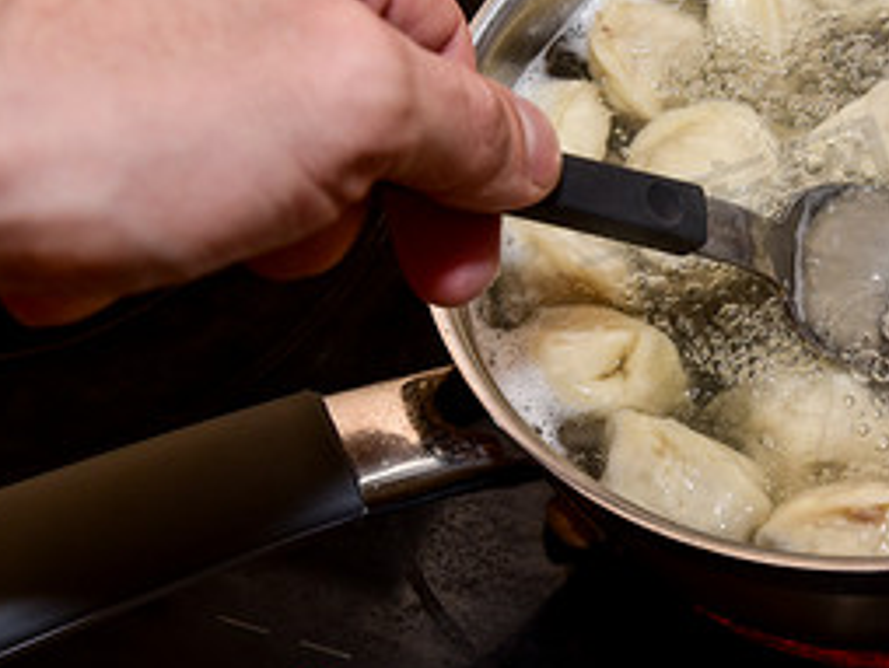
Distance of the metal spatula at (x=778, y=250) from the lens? 47.0 centimetres
